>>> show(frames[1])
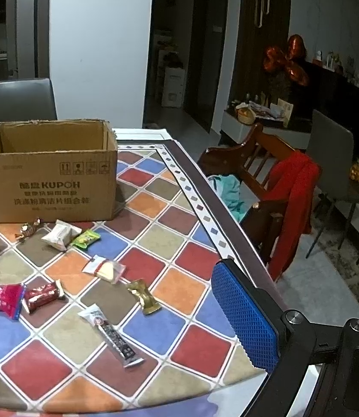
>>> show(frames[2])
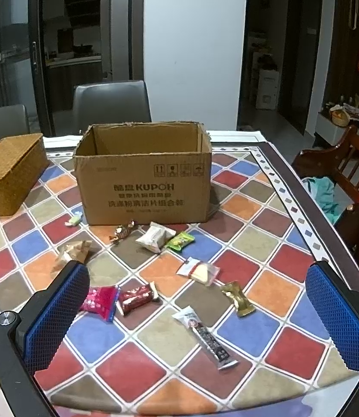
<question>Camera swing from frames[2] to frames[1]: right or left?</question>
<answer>Right</answer>
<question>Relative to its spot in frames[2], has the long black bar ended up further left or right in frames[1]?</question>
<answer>Left</answer>
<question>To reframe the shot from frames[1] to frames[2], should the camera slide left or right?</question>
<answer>Left</answer>
